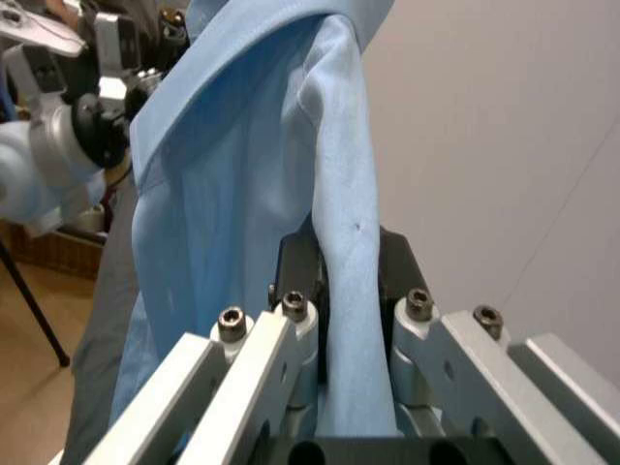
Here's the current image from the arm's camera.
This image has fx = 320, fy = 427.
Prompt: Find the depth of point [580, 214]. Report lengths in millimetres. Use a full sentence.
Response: The distance from the camera to point [580, 214] is 479 millimetres.

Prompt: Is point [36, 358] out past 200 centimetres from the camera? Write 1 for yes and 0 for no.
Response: 0

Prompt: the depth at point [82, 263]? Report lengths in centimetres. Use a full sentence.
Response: Point [82, 263] has a depth from the camera of 151.9 centimetres.

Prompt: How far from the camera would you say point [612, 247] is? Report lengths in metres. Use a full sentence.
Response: Point [612, 247] sits 0.444 metres from the camera.

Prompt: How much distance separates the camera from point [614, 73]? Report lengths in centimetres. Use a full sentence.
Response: Point [614, 73] is at a depth of 45.6 centimetres.

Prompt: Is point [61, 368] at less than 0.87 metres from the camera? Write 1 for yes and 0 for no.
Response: 0

